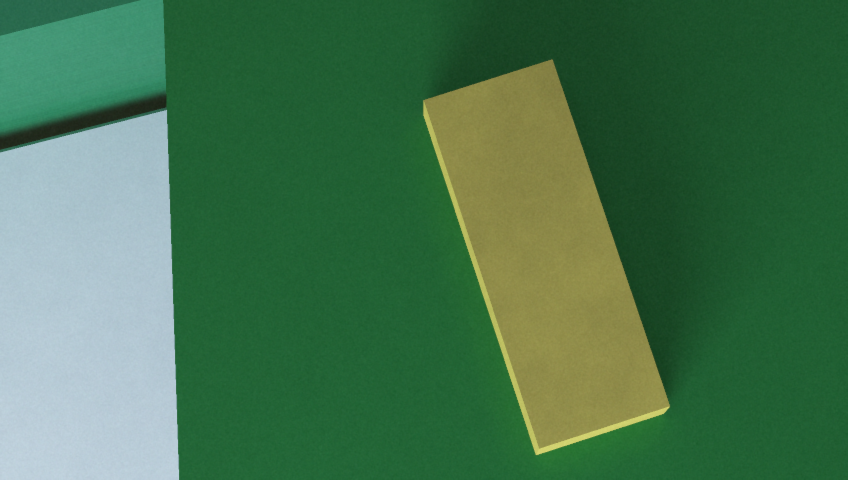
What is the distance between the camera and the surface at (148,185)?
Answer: The camera is 168.0 cm from the surface at (148,185).
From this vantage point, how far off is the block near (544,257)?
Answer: Close to 115.2 cm.
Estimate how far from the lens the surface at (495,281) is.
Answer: The camera is 115.0 cm from the surface at (495,281).
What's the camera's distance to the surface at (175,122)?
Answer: The surface at (175,122) sits about 119.0 cm away.
